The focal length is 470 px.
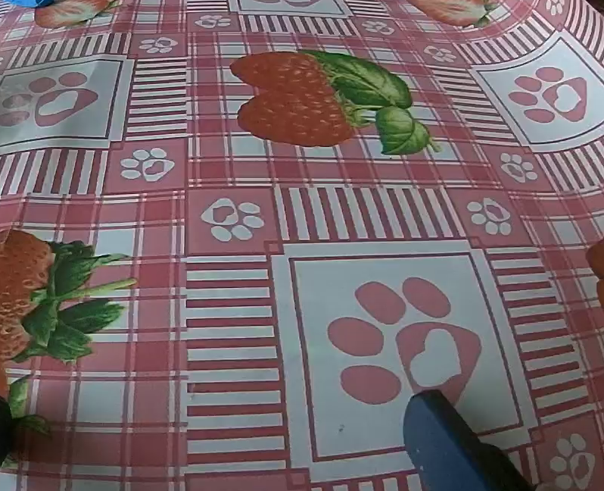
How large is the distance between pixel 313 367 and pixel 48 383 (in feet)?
0.238

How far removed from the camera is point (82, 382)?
4.30 inches

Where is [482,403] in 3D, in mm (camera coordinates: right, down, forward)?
(55, 45, 125)

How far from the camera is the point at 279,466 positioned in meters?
0.106

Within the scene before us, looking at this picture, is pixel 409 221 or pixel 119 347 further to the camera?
pixel 409 221

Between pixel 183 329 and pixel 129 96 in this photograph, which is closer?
pixel 183 329

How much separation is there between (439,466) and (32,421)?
0.332 ft

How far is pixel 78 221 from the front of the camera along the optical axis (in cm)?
14.2

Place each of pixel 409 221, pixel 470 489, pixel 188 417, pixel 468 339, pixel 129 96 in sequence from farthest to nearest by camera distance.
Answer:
pixel 129 96 → pixel 409 221 → pixel 468 339 → pixel 188 417 → pixel 470 489

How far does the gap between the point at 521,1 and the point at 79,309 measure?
306mm

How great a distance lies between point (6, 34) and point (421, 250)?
26.0cm

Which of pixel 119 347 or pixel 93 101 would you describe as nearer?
pixel 119 347

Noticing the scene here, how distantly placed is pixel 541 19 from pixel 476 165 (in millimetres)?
139

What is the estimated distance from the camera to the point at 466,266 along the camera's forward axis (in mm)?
155

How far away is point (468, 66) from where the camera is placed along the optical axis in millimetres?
245

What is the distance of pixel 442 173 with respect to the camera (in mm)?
183

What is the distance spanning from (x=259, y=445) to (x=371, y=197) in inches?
3.78

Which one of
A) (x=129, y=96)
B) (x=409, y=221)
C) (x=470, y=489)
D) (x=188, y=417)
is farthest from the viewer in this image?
(x=129, y=96)

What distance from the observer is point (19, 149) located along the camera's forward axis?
0.157m

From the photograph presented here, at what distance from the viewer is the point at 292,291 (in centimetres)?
13.8

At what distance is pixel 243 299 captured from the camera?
134 millimetres

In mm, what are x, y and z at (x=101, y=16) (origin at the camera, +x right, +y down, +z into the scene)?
(-113, -140, 237)

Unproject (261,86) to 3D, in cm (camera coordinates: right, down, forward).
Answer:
(-1.6, -7.2, 20.3)
